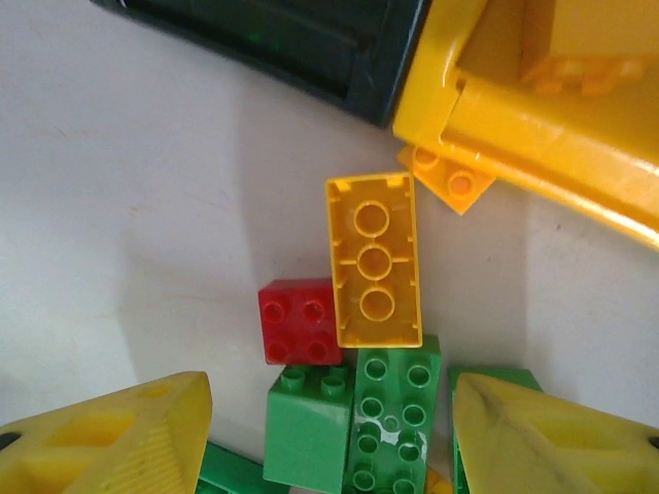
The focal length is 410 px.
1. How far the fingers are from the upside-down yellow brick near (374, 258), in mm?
66 mm
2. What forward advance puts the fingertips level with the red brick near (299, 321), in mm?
60 mm
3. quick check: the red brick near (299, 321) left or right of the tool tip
left
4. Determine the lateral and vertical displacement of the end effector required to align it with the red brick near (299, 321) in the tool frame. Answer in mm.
13 mm to the left, then 25 mm down
